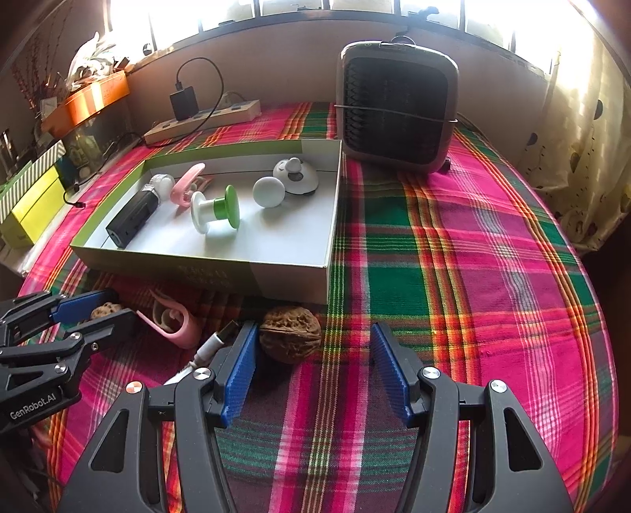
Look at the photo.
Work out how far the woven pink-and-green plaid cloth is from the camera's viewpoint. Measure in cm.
15.3cm

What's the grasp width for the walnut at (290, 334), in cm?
2.9cm

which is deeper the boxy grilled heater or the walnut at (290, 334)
the boxy grilled heater

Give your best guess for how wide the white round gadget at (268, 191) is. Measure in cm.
2.6cm

